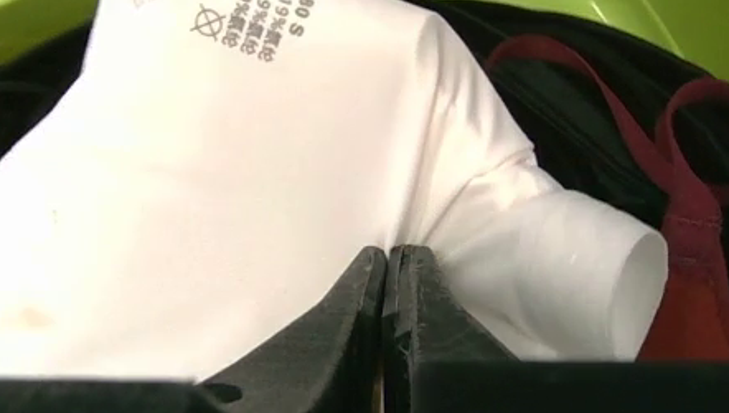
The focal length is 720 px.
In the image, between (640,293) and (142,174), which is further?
(142,174)

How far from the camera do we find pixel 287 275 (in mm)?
144

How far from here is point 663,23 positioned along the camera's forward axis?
260 millimetres

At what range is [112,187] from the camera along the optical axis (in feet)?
0.506

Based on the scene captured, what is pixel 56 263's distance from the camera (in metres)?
0.156

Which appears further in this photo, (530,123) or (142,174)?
(530,123)

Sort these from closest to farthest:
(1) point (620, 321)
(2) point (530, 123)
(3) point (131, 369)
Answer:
(1) point (620, 321)
(3) point (131, 369)
(2) point (530, 123)

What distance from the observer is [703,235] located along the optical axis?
182 mm

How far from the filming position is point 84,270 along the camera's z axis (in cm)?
15.3

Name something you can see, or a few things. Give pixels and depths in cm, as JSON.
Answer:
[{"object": "white garment", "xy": [225, 139], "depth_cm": 14.9}]

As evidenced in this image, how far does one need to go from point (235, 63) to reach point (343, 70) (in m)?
0.023

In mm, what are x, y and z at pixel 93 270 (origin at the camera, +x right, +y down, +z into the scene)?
(-55, 13, 153)

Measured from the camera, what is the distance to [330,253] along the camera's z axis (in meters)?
0.144

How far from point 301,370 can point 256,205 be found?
6.8 cm

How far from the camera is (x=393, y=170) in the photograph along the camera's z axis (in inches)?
5.60

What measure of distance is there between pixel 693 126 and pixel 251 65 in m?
0.132

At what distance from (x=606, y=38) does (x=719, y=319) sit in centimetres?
9.9

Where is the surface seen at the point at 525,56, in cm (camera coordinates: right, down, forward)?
(5.4, -5.0, 23.5)
